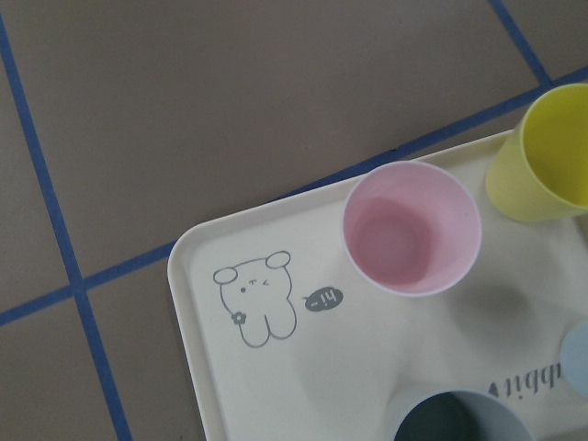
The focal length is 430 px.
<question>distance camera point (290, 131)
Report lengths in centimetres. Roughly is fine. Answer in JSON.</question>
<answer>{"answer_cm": 32}</answer>
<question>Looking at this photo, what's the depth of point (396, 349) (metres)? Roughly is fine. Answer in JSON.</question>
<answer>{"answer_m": 0.29}</answer>
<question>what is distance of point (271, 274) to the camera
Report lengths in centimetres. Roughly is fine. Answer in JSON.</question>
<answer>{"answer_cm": 30}</answer>
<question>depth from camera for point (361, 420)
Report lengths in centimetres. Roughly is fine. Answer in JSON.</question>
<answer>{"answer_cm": 29}</answer>
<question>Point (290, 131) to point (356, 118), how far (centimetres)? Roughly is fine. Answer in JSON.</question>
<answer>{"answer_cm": 5}</answer>
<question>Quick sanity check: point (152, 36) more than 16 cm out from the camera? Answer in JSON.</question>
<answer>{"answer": true}</answer>
